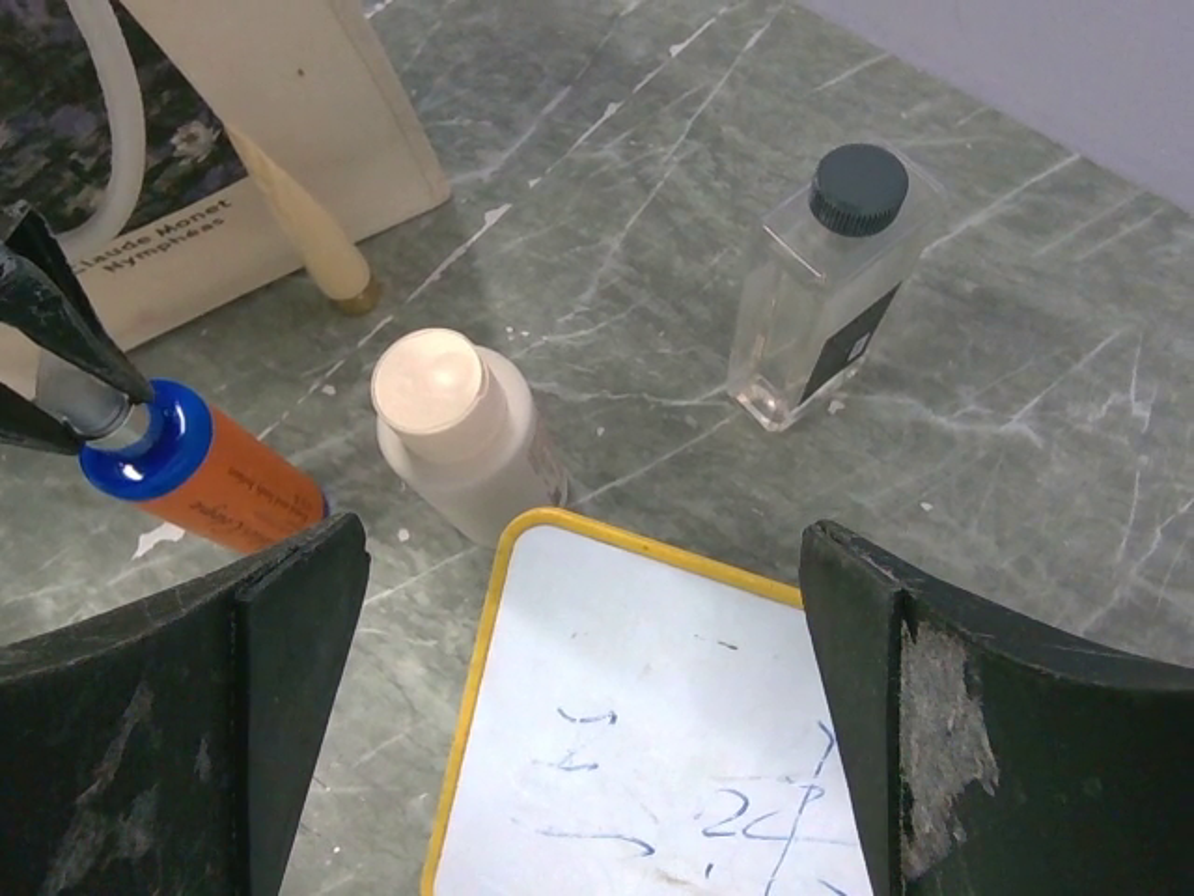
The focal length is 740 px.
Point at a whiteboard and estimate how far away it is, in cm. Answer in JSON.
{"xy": [653, 747], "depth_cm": 28.8}
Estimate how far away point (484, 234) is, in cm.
50.2
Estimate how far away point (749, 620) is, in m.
0.268
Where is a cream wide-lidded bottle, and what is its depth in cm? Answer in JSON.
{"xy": [461, 434], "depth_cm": 29.0}
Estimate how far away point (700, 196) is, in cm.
49.9
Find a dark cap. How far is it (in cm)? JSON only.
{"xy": [860, 182], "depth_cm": 27.9}
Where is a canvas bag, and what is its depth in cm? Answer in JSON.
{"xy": [295, 73], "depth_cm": 40.4}
